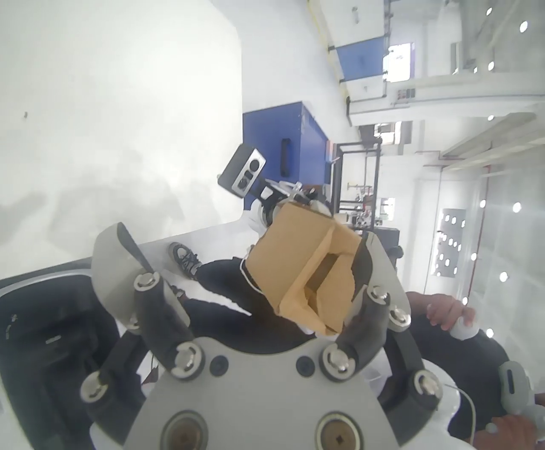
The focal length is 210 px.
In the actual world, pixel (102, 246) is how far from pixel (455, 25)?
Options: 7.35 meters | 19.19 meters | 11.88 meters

7.35 meters

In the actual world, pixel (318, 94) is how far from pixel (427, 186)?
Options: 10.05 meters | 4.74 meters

4.74 meters

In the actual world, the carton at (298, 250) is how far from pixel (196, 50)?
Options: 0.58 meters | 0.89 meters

0.58 meters

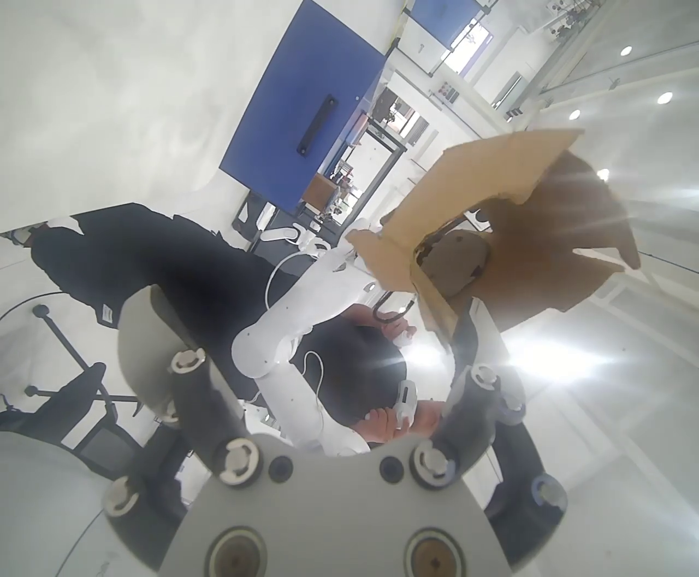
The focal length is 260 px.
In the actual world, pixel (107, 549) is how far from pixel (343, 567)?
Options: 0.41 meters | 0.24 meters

0.41 meters

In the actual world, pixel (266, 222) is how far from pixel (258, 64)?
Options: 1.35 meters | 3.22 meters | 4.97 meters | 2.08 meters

3.22 meters

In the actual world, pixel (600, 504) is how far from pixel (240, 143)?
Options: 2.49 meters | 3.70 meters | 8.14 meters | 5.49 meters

5.49 meters

